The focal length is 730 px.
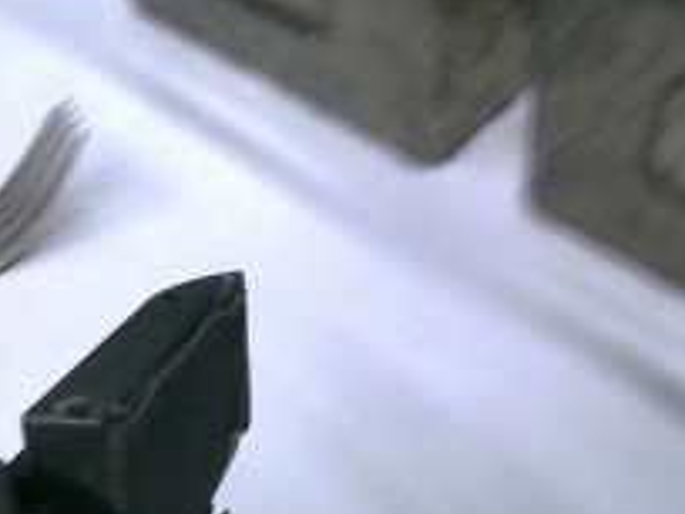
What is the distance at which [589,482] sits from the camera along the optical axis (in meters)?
0.148

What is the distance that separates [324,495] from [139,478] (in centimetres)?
9.3

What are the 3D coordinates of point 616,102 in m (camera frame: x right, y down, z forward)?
(0.059, -0.033, 0.150)

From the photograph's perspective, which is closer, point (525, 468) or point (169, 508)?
point (169, 508)

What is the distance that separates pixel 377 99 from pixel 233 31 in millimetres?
62

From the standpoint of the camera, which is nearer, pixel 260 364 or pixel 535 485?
pixel 535 485

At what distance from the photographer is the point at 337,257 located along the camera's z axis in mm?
196

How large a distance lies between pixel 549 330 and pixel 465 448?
37 mm

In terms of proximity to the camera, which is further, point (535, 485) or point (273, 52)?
point (273, 52)

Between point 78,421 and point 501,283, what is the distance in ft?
0.439

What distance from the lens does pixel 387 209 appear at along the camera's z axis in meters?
0.204

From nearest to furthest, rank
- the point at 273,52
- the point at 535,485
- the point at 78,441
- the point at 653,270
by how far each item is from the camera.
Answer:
the point at 78,441
the point at 535,485
the point at 653,270
the point at 273,52

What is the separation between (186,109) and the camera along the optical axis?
0.799 ft

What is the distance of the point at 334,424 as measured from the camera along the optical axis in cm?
16.6

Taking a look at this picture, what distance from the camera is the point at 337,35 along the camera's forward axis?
19.9cm

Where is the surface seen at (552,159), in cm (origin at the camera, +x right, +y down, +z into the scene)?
(5.2, -2.4, 17.6)

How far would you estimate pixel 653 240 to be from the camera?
6.62 inches

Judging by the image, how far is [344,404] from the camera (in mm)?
168

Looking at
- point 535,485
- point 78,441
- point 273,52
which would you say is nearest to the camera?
point 78,441

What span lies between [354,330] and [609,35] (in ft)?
0.294

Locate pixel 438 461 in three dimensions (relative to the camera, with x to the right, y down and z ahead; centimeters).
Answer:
(2.1, 4.4, 15.6)

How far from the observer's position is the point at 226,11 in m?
0.233

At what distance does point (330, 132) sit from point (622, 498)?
0.135 meters
